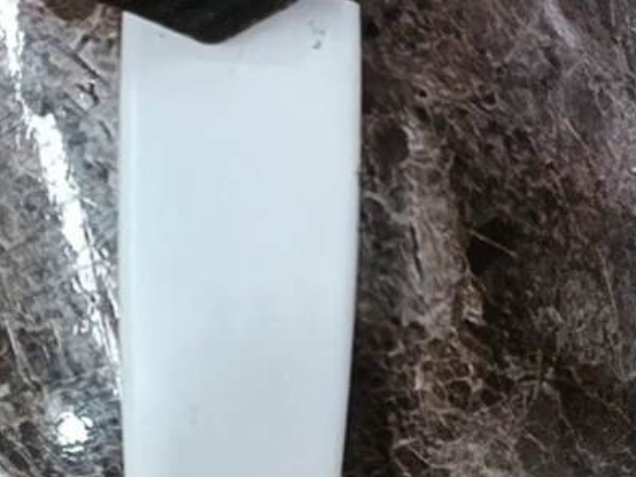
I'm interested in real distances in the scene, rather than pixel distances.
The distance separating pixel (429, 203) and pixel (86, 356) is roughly 6 cm.
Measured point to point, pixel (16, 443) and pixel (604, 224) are 12 cm apart.
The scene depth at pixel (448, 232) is 9 cm.
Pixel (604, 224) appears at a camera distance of 9 cm.
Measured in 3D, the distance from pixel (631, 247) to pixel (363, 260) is 5 cm.
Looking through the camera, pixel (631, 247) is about 9 cm away.
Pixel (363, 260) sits 9 cm from the camera.
